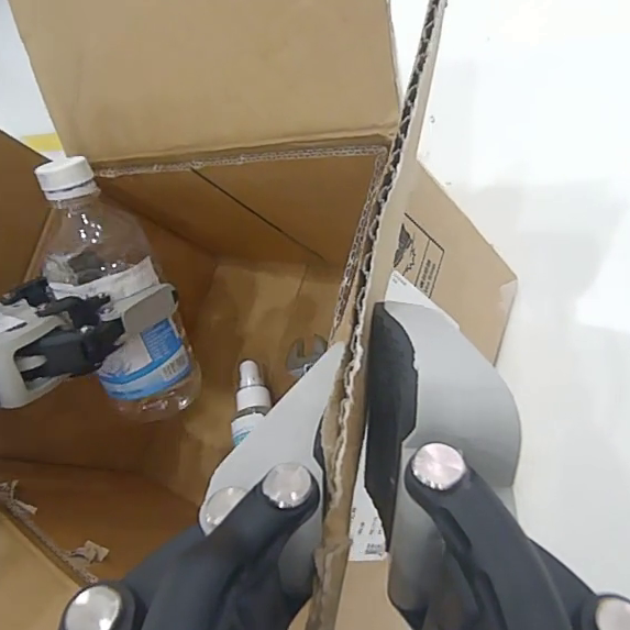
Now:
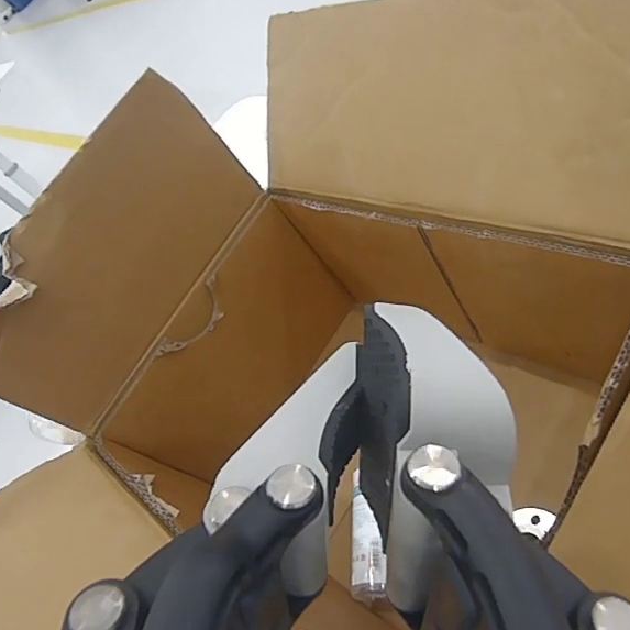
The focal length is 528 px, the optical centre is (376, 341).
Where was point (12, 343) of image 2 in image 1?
out of view
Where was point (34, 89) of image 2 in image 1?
out of view
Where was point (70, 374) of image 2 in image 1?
out of view
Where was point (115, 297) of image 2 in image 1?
out of view
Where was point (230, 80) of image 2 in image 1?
hidden
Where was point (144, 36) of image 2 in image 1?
hidden
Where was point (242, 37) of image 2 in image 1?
out of view
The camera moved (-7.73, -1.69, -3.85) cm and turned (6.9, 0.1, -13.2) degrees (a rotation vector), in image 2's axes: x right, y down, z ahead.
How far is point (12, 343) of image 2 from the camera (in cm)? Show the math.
In image 1: out of view, so can't triangulate
Depth ≈ 31.3 cm
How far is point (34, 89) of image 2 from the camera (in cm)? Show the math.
In image 1: out of view, so can't triangulate
Depth ≈ 361.5 cm
